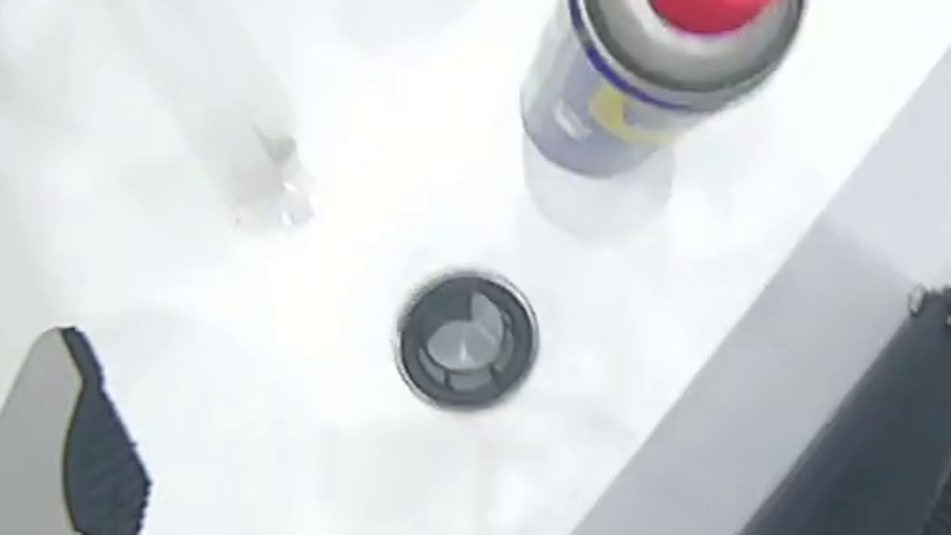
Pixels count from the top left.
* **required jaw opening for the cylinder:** 5.5 cm
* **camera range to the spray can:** 23.5 cm
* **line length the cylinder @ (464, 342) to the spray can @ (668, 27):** 18.2 cm
